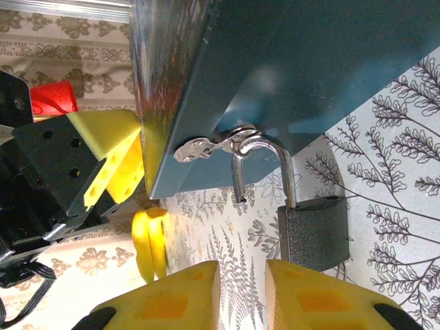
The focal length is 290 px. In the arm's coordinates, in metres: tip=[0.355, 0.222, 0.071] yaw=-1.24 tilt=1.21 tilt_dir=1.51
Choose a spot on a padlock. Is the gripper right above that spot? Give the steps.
Padlock: at (311, 234)
Going straight down, the gripper lands at: (375, 246)
Offset right in the image ≈ -0.012 m
Offset up in the image ≈ 0.004 m
Image right, in the arm's axes = (cos(yaw), sin(yaw)) = (cos(-1.24), sin(-1.24)) = (0.325, -0.946)
Image up, in the arm's axes = (-sin(yaw), cos(yaw)) = (0.946, 0.325)
Move = offset right × image right + offset up × image up = -0.012 × (0.325, -0.946) + 0.004 × (0.946, 0.325) = (0.000, 0.013) m
Goal = tip + move = (0.355, 0.222) + (0.000, 0.013) = (0.355, 0.235) m
Length of the move = √(0.000² + 0.013²) = 0.013 m
Lined up (within 0.02 m)? 0.013 < 0.02, so yes
